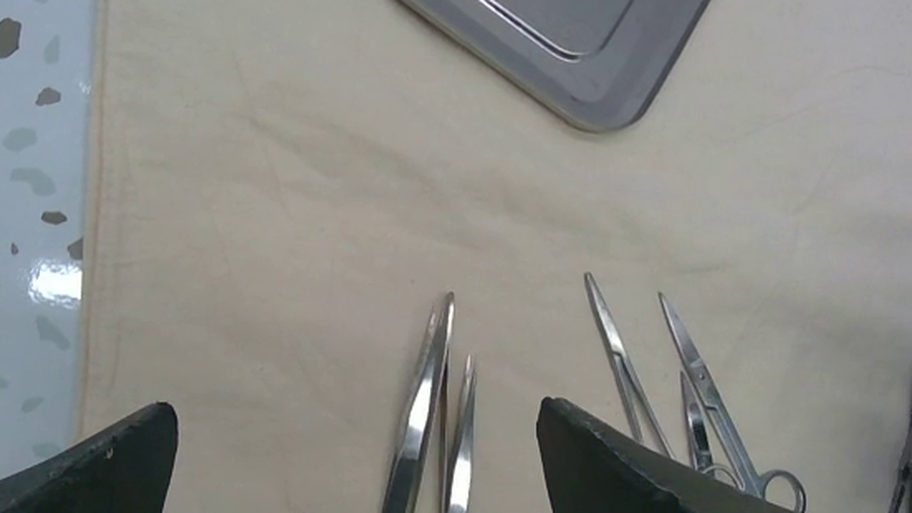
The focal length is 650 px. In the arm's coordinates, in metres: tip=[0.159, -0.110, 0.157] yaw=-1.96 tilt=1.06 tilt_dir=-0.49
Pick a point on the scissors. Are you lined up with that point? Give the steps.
Scissors: pixel (689, 396)
Going straight down, the gripper lands at: (308, 432)
Gap right in the image ≈ 0.195 m
Gap up in the image ≈ 0.020 m
Image right, in the arm's axes = (cos(yaw), sin(yaw)) = (cos(-1.96), sin(-1.96)) = (-0.379, -0.925)
Image up, in the arm's axes = (-sin(yaw), cos(yaw)) = (0.925, -0.379)
Move = gap right × image right + gap up × image up = 0.195 × (-0.379, -0.925) + 0.020 × (0.925, -0.379) = (-0.055, -0.188) m
Target = tip + move = (0.159, -0.110) + (-0.055, -0.188) = (0.104, -0.298) m
Length of the move = √((-0.055)² + (-0.188)²) = 0.196 m
Lined up (within 0.02 m)? 0.196 ≥ 0.02, so no
